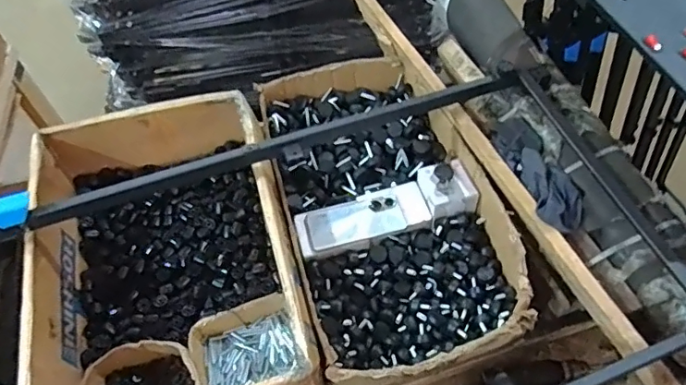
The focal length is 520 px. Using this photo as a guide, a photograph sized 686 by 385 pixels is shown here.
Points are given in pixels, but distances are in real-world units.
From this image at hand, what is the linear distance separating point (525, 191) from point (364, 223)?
0.875 ft

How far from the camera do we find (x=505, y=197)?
0.81m

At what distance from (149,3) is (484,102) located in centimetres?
103.6

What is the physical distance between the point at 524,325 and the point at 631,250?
0.607ft

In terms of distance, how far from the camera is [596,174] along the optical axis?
0.74m

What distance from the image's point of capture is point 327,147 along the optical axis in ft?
3.25

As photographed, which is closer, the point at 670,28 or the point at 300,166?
the point at 670,28

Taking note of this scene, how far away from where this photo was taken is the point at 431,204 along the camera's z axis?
0.87 meters

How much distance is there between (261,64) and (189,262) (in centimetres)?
91.3

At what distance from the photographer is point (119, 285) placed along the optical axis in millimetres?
880

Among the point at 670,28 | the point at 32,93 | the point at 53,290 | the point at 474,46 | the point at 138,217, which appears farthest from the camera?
the point at 32,93

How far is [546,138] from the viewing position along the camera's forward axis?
2.723 feet

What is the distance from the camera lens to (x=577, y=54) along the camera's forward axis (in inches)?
38.87

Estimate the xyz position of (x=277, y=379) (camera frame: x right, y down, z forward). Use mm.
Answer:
(-79, 230, 643)

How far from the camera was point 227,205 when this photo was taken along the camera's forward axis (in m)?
0.94

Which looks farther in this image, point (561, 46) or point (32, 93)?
point (32, 93)

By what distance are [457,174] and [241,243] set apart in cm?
38.3

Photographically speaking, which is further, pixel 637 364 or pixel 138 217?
pixel 138 217

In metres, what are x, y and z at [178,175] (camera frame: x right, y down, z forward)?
(-0.242, -0.024, 0.796)

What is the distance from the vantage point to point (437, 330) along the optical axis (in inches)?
31.02

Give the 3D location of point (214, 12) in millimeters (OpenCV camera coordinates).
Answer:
(-361, -508, 1512)

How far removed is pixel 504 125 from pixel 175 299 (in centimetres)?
62.2

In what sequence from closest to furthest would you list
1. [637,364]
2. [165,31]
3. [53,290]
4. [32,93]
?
[637,364] < [53,290] < [32,93] < [165,31]
